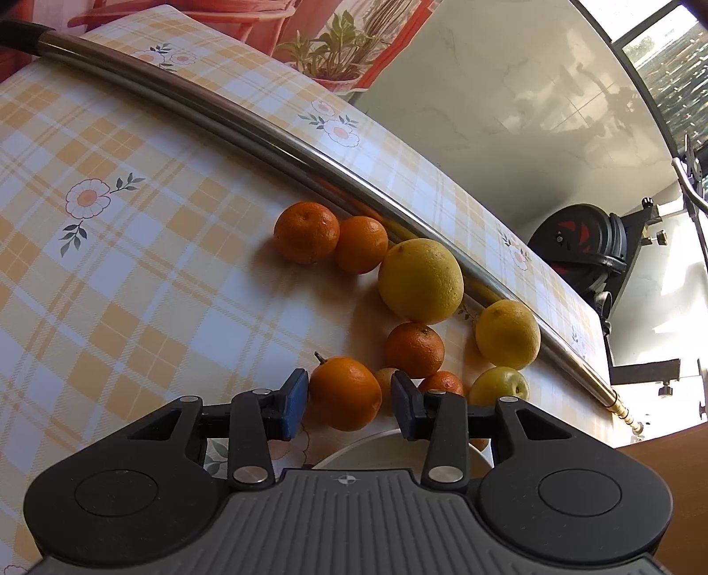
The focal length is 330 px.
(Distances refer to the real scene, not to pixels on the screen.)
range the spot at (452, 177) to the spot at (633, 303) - 0.96m
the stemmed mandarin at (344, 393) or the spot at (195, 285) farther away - The spot at (195, 285)
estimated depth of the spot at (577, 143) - 1.02m
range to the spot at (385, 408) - 0.19m
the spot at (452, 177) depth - 1.35m
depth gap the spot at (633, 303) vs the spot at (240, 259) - 0.76m
